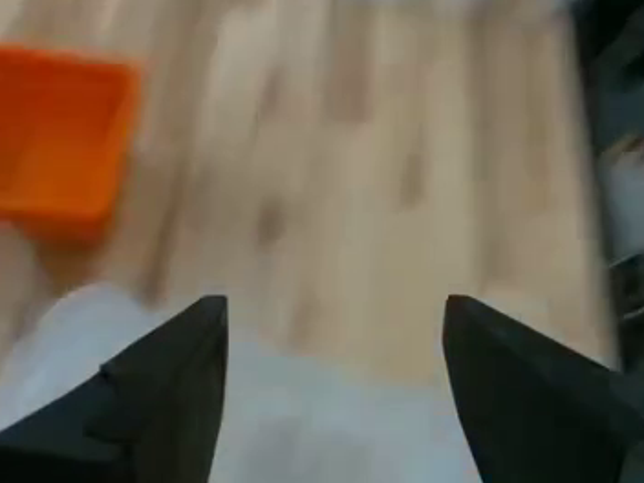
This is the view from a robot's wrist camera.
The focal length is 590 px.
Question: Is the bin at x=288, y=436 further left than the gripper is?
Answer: Yes

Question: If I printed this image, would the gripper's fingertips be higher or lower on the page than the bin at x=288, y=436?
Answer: Higher

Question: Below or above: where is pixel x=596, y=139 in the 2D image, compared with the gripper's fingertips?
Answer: Above

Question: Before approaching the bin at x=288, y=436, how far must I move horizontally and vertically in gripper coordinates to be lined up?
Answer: Left 13 millimetres, then down 200 millimetres

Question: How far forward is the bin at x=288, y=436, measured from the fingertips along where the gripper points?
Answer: About 210 millimetres

